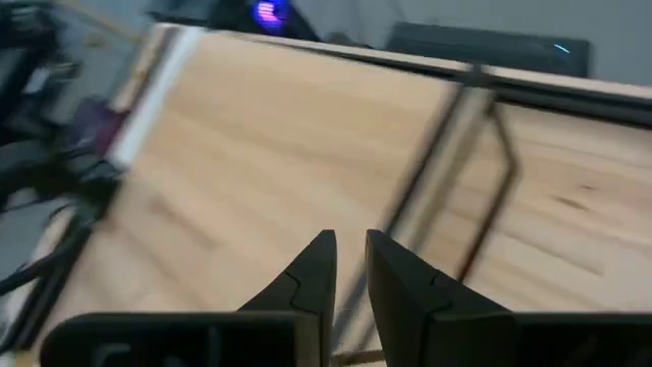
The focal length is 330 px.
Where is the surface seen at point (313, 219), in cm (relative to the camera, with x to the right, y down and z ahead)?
(-0.8, 2.7, 26.6)

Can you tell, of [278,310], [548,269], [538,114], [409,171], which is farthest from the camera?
[538,114]

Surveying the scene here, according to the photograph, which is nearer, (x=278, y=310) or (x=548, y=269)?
(x=278, y=310)

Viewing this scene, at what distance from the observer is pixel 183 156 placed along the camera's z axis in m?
0.38

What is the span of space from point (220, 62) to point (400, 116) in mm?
258

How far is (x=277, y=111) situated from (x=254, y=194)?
0.09 meters

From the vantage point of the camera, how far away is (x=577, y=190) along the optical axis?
308mm

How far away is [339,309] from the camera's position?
0.23 m

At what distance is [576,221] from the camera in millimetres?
301

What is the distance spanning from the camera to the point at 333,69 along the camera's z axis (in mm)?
311

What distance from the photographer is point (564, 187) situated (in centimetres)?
31.3

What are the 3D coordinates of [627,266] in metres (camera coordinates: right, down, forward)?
(0.256, 0.068, 0.275)

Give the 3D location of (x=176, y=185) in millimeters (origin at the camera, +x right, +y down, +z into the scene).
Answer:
(-164, -1, 370)

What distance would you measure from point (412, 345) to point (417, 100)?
22.1cm

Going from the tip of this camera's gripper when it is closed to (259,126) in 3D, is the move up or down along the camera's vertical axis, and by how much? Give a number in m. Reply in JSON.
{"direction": "up", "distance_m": 0.078}

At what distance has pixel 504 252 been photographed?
0.32 metres

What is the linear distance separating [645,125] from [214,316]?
1.343 ft

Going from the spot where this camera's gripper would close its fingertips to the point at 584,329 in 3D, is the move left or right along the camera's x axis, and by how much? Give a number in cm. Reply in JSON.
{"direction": "right", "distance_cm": 1.8}

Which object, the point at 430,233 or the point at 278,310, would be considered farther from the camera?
the point at 430,233

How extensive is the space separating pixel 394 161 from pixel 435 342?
20.0 cm

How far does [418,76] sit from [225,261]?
0.750ft

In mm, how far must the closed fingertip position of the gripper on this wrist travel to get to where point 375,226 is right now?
134

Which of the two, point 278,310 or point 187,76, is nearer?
point 278,310

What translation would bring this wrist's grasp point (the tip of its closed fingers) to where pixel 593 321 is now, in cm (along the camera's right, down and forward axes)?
(1.9, -0.4, -7.3)

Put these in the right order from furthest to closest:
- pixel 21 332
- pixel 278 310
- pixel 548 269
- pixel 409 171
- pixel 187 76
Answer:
pixel 21 332, pixel 187 76, pixel 548 269, pixel 409 171, pixel 278 310

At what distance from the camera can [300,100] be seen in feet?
1.05

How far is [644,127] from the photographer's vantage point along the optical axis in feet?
0.98
